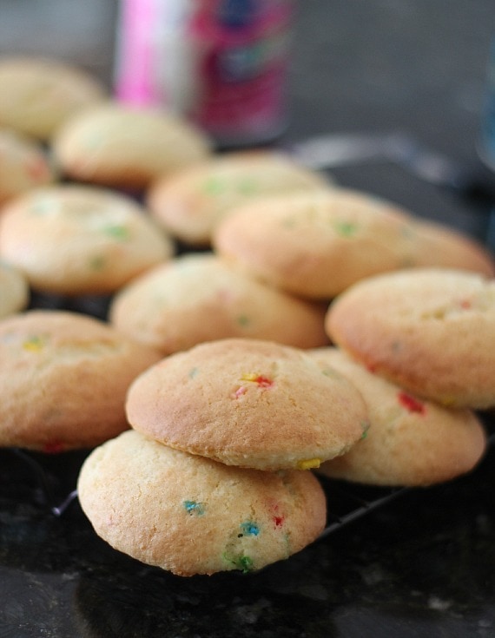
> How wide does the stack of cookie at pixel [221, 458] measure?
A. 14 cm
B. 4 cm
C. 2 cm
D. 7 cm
D.
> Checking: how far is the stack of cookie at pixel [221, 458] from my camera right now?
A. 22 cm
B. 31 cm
B.
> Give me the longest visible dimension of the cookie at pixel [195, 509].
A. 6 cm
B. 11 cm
A.
